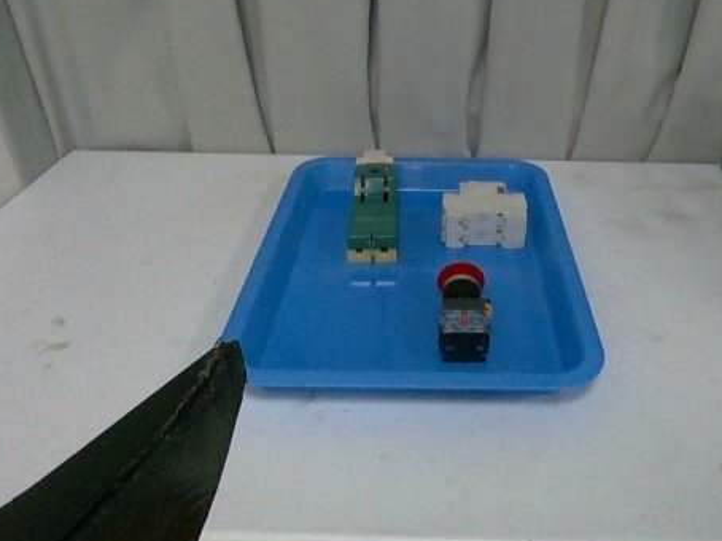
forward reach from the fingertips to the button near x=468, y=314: 28.0 cm
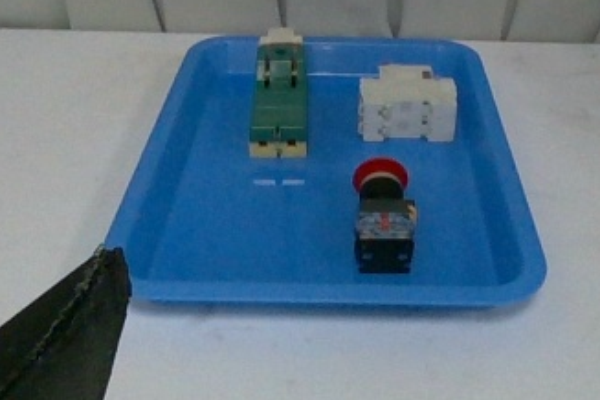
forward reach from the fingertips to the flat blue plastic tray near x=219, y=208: 33.0 cm
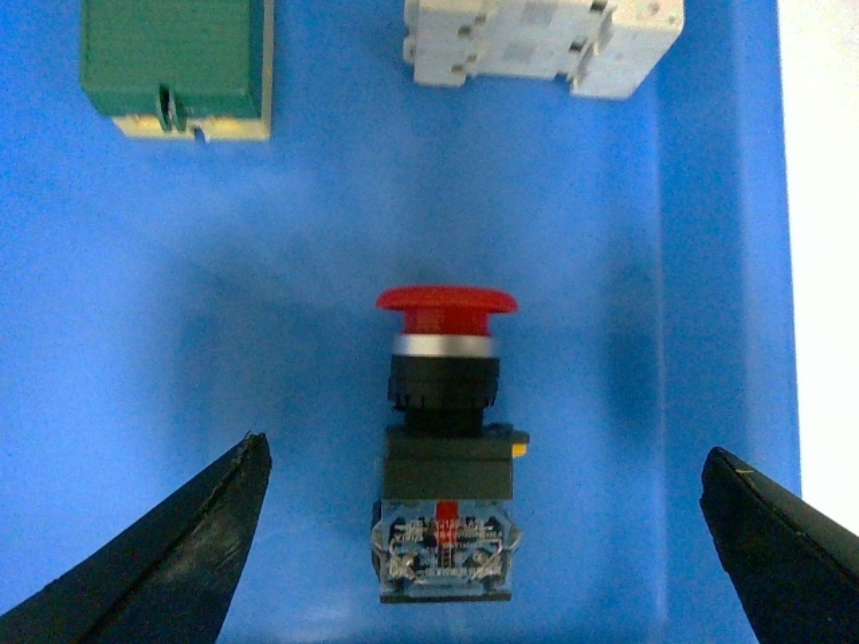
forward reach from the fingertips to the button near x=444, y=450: 1.8 cm
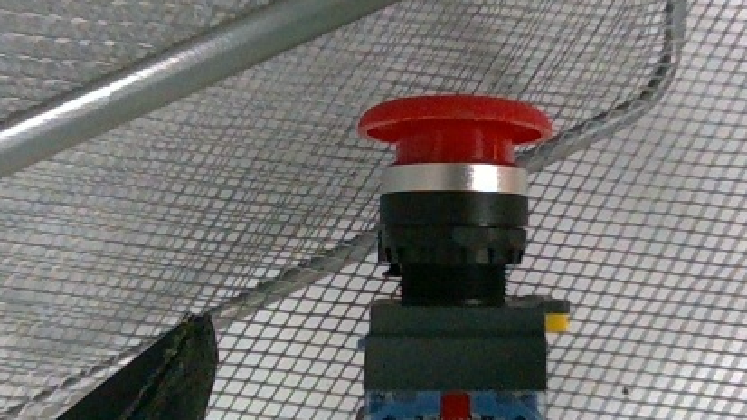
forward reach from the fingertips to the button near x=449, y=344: 1.4 cm
